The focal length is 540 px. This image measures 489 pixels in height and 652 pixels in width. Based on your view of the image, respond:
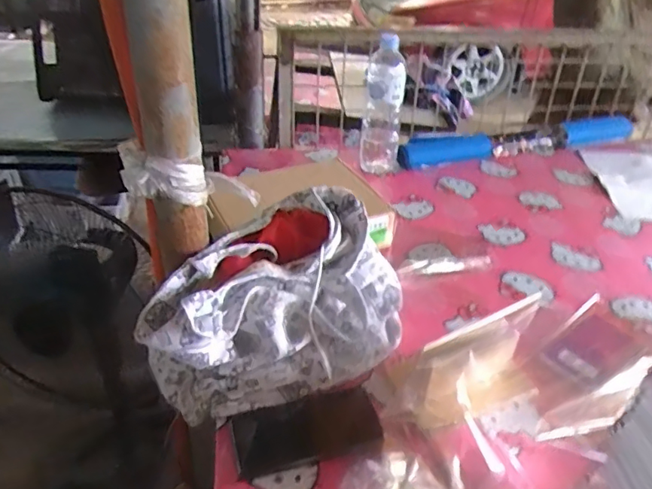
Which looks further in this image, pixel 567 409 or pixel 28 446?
pixel 28 446

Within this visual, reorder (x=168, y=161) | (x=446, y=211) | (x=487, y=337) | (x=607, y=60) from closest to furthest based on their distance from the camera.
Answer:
(x=168, y=161) < (x=487, y=337) < (x=446, y=211) < (x=607, y=60)

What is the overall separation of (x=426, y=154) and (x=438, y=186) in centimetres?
10.5

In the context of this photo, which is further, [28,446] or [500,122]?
[28,446]

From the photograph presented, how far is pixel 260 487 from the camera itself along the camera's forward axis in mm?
550

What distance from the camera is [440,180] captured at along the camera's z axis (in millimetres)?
1087

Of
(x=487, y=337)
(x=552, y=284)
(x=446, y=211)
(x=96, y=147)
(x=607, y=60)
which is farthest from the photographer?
(x=96, y=147)

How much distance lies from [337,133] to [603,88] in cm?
63.6

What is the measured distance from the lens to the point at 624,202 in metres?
1.05

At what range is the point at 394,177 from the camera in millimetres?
1103

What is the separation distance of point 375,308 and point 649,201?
70.3 centimetres

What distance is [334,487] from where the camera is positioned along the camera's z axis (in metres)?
0.55

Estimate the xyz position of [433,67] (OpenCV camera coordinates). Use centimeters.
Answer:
(29.1, -48.0, 145.9)

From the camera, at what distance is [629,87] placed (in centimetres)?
128.7

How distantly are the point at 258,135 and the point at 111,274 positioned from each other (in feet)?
1.45

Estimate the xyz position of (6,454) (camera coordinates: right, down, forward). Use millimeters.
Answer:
(-851, 561, 1434)

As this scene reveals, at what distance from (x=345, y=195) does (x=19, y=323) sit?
915mm

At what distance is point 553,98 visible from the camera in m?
1.26

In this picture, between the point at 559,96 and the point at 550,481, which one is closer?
the point at 550,481

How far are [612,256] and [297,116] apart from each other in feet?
2.34

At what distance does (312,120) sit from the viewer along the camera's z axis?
4.207 ft

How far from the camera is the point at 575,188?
1114mm

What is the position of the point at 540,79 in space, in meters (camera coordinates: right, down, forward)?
(0.491, -0.379, 1.234)
